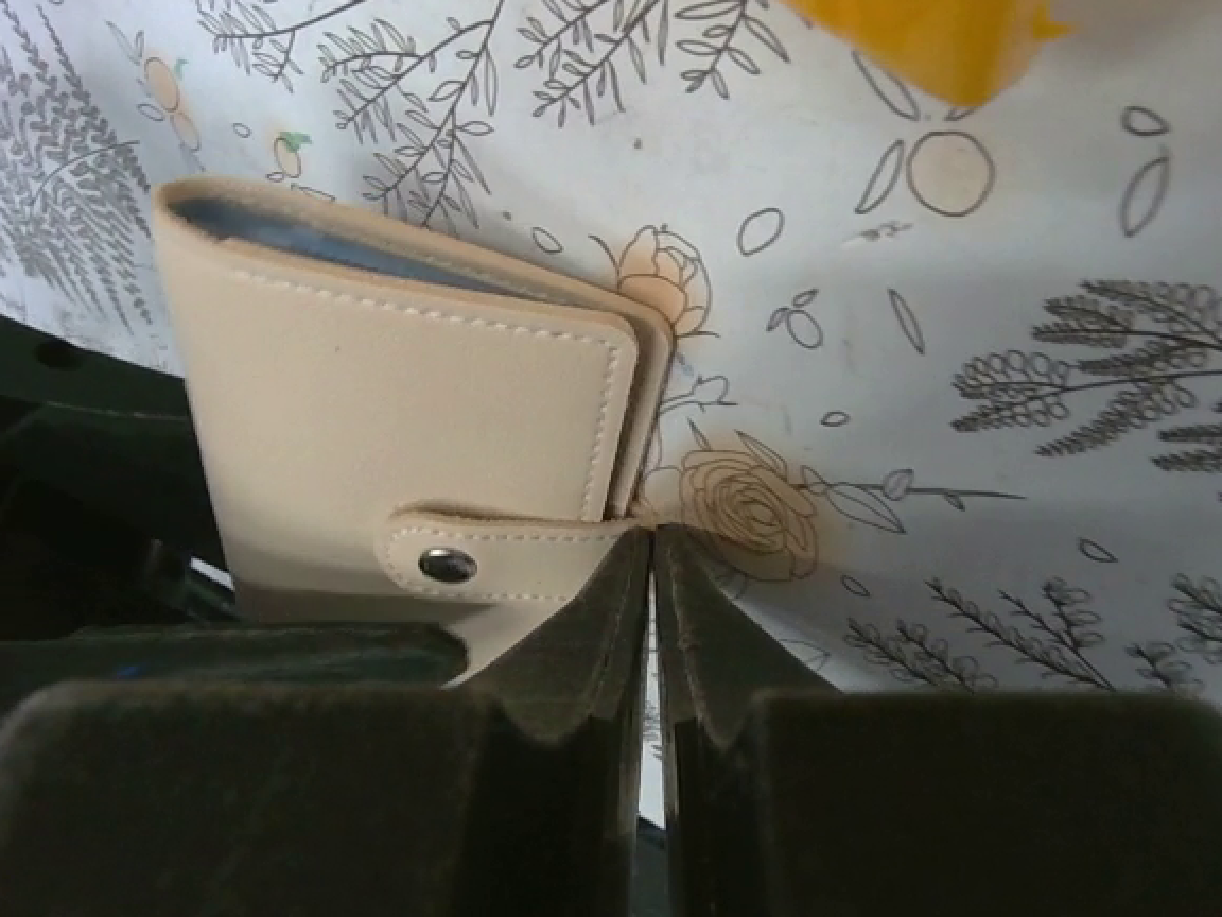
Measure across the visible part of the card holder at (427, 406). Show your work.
True size ≈ 7.3 cm
Edge pixels: (188, 384), (634, 489)
Apparent size = sqrt((634 - 188)^2 + (489 - 384)^2) = 458 px
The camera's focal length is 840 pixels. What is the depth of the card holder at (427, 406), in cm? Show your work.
Distance from the camera = focal length * true size / apparent size = 840 * 7.3 / 458 = 13.4 cm
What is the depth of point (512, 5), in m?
0.11
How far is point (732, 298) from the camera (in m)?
0.11
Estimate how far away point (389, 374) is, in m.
0.12
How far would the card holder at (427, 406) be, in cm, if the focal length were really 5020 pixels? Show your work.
Distance from the camera = focal length * true size / apparent size = 5020 * 7.3 / 458 = 80.0 cm
